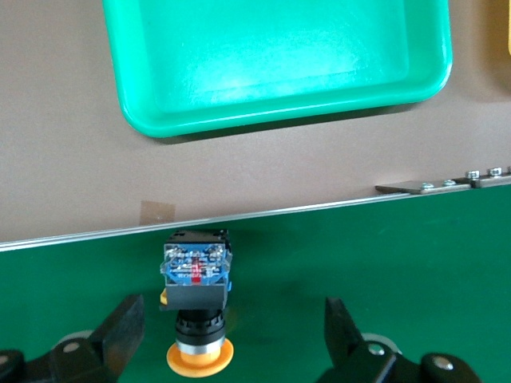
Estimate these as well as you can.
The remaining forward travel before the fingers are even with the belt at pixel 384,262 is 3.3 centimeters.
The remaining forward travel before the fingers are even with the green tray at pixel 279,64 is 10.8 centimeters.
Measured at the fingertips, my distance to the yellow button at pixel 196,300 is 2.4 centimeters.
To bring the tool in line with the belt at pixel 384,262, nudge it right.
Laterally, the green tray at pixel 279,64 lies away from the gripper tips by 3.0 centimeters right.
